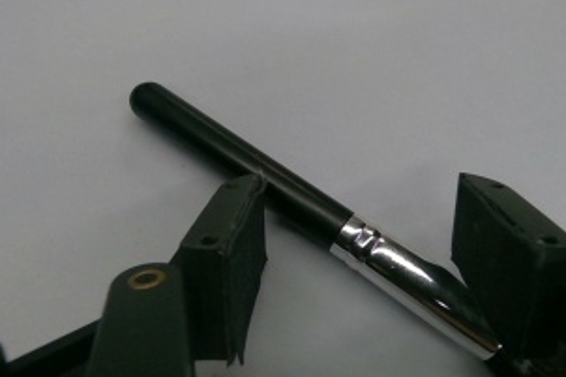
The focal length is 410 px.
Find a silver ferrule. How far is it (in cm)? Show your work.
Location: (418, 284)
Edge pixels: (407, 306), (437, 265)
Span in pixels = sqrt((437 - 407)^2 + (306 - 265)^2) = 51 px
Actual span ≈ 1.3 cm
Distance = focal length * actual span / span in pixels = 410 * 1.3 / 51 = 10.5 cm
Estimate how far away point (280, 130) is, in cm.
12.8
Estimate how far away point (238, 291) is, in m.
0.07
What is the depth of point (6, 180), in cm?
11.3
